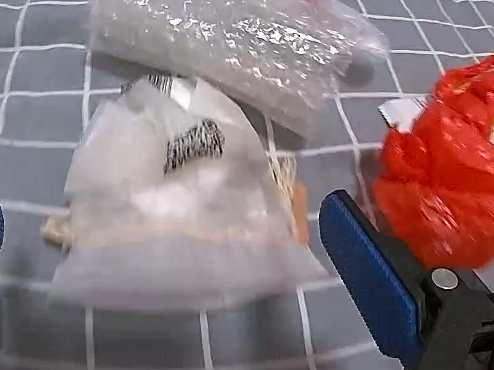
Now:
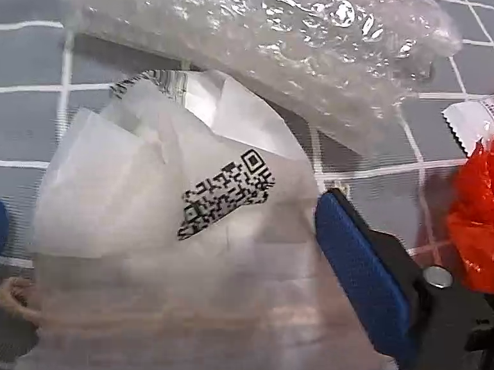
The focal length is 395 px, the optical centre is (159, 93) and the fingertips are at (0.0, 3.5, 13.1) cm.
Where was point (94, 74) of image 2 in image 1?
[108, 82]
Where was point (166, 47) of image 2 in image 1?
[159, 61]
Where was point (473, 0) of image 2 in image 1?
[420, 16]
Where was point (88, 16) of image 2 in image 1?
[103, 40]
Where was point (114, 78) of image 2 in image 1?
[122, 83]
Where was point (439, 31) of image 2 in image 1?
[361, 43]
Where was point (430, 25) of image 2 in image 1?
[346, 39]
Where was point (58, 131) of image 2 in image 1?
[83, 122]
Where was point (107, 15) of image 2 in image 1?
[117, 39]
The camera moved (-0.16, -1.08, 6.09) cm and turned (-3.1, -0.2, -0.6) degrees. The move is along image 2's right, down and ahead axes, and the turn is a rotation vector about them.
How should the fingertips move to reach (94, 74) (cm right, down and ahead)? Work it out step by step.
In image 1: (108, 82)
Lens distortion: too large to triangulate
Depth: about 15.9 cm
Right of the camera = (x - centre x) * depth / focal length = (94 - 159) * 15.9 / 395 = -2.6 cm
Down from the camera = (y - centre y) * depth / focal length = (74 - 93) * 15.9 / 395 = -0.8 cm
Offset = (right, down, depth) - fingertips = (-2.6, -0.8, 15.9) - (0.0, 3.5, 13.1) = (-2.6, -4.3, 2.8) cm
Between the fingers? no
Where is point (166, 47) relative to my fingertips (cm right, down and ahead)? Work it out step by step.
In image 1: (159, 61)
Lens distortion: small
Without the rotation = (159, 61) rotated by (3.1, 0.2, 0.6) degrees = (161, 39)
Parallax in y = 39 - 47 = -8 px, too small to triangulate
Depth: about 14.0 cm
Right of the camera = (x - centre x) * depth / focal length = (166 - 159) * 14.0 / 395 = 0.2 cm
Down from the camera = (y - centre y) * depth / focal length = (47 - 93) * 14.0 / 395 = -1.6 cm
Offset = (right, down, depth) - fingertips = (0.2, -1.6, 14.0) - (0.0, 3.5, 13.1) = (0.2, -5.1, 0.9) cm
Between the fingers? no
